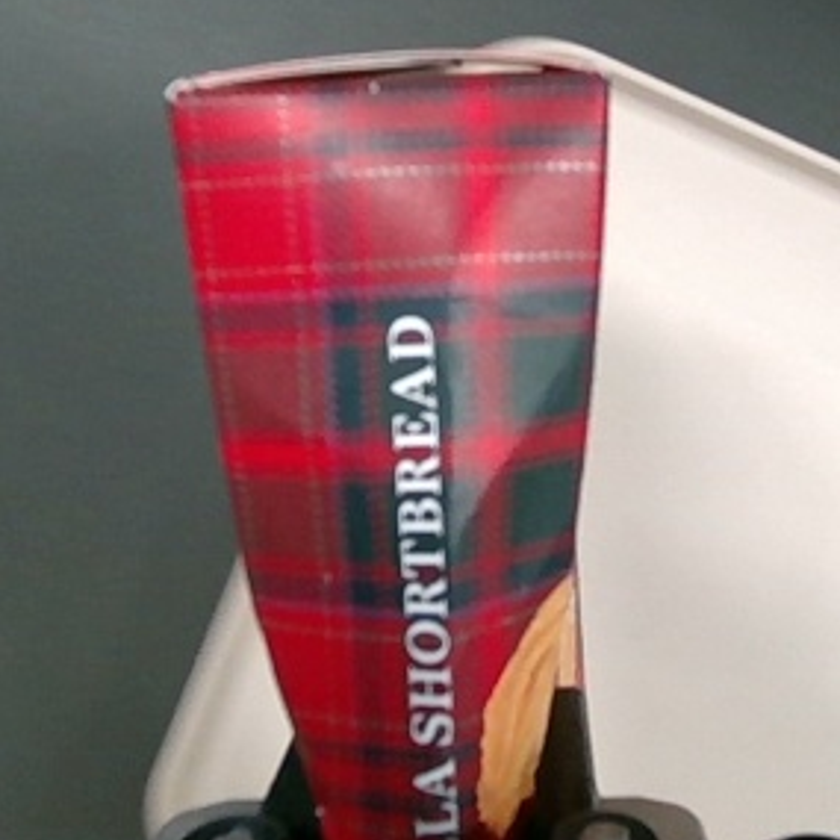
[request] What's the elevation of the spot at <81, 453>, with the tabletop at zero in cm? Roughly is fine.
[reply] 0 cm.
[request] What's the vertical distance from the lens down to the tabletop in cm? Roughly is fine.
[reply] 33 cm.
